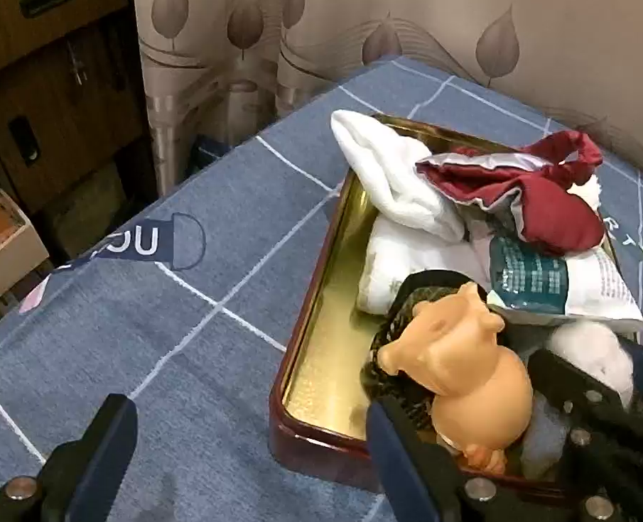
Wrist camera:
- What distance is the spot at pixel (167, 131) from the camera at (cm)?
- 61.9 cm
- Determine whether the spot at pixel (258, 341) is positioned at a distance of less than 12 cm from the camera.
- no
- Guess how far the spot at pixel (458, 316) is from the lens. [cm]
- 16.6 cm
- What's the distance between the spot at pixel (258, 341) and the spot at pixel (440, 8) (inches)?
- 17.3 in
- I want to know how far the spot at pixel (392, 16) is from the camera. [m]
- 0.482 m
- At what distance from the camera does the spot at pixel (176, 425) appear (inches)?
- 7.3 in
